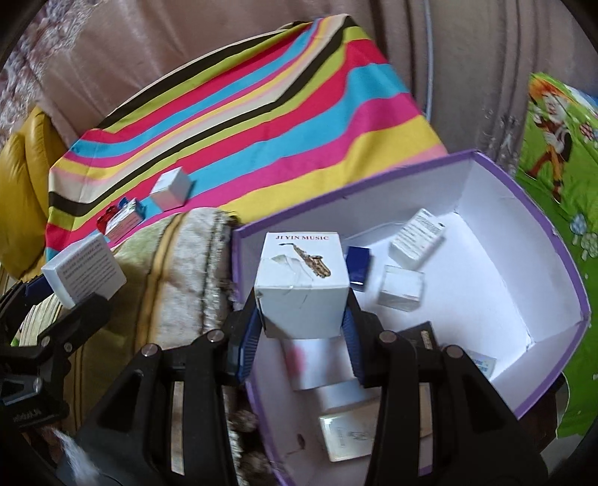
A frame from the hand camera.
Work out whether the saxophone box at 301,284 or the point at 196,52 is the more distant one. point at 196,52
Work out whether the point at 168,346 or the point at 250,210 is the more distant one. point at 250,210
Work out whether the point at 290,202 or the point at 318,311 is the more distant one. point at 290,202
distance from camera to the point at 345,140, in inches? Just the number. 9.6
